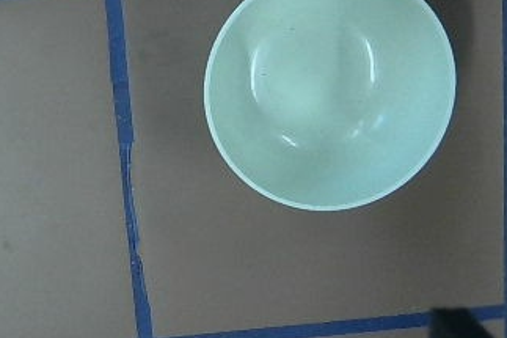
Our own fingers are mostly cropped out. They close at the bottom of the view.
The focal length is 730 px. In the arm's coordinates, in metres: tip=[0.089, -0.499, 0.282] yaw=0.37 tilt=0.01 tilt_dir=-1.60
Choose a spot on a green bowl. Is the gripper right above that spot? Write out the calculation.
Green bowl: pixel (330, 73)
Going straight down, the gripper lands at: (169, 103)
Error right in the image ≈ 0.098 m
Error up in the image ≈ 0.018 m
Image right, in the arm's axes = (cos(yaw), sin(yaw)) = (cos(0.37), sin(0.37)) = (0.932, 0.362)
Image up, in the arm's axes = (-sin(yaw), cos(yaw)) = (-0.362, 0.932)
Move = error right × image right + error up × image up = 0.098 × (0.932, 0.362) + 0.018 × (-0.362, 0.932) = (0.085, 0.052) m
Goal = tip + move = (0.089, -0.499) + (0.085, 0.052) = (0.174, -0.447) m
Distance to move = √(0.085² + 0.052²) = 0.100 m
Lined up (within 0.02 m)? 0.100 ≥ 0.02, so no
